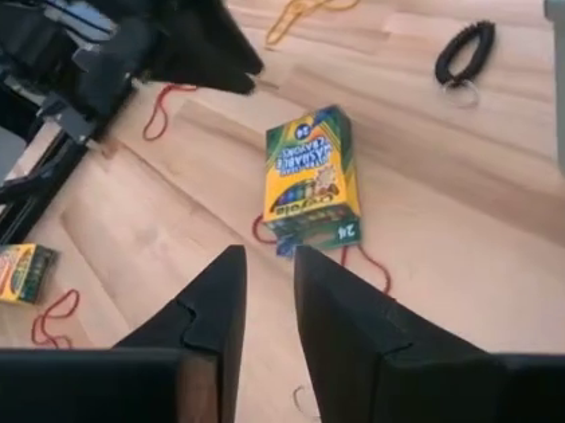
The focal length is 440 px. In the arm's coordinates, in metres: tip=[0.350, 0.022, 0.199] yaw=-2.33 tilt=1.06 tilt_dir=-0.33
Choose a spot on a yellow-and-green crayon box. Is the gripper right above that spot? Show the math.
Yellow-and-green crayon box: pixel (312, 212)
Spot straight below the gripper: (465, 372)
Offset right in the picture ≈ -0.073 m
Offset up in the picture ≈ 0.117 m
Picture right, in the arm's axes = (cos(yaw), sin(yaw)) = (cos(-2.33), sin(-2.33)) = (-0.688, -0.725)
Picture up, in the arm's axes = (-sin(yaw), cos(yaw)) = (0.725, -0.688)
Move = offset right · picture right + offset up · picture up = -0.073 · (-0.688, -0.725) + 0.117 · (0.725, -0.688) = (0.135, -0.028) m
Goal = tip + move = (0.350, 0.022) + (0.135, -0.028) = (0.485, -0.006) m
Distance to move = √(0.135² + (-0.028)²) = 0.138 m
Lined up (within 0.02 m)? 0.138 ≥ 0.02, so no
